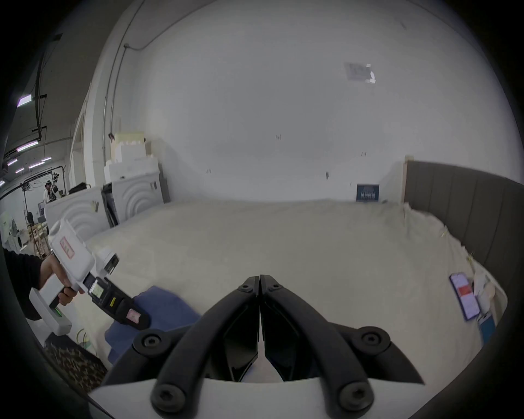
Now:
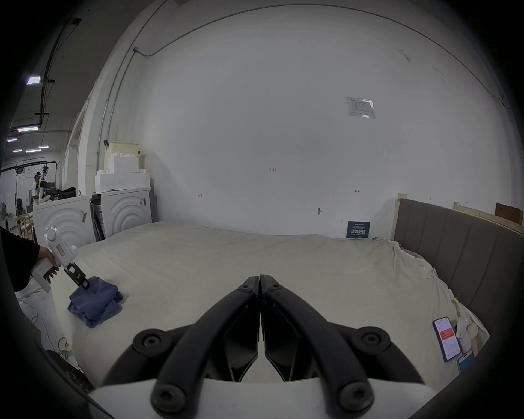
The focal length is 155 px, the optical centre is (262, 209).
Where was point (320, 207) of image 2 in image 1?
[327, 172]
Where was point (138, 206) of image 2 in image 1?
[149, 190]
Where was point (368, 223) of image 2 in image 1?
[377, 186]
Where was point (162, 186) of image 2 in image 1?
[171, 168]
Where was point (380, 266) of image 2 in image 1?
[391, 223]
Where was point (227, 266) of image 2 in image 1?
[239, 228]
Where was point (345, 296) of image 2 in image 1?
[358, 248]
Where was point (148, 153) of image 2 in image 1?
[153, 139]
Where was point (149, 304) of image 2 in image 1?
[163, 267]
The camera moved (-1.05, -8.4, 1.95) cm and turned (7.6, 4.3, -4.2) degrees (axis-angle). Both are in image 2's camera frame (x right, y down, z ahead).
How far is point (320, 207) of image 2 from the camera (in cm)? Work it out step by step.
In image 1: (327, 172)
Lens distortion: too large to triangulate
Depth ≈ 103.5 cm
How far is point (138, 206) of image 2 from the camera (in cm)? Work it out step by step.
In image 1: (149, 190)
Lens distortion: too large to triangulate
Depth ≈ 117.0 cm
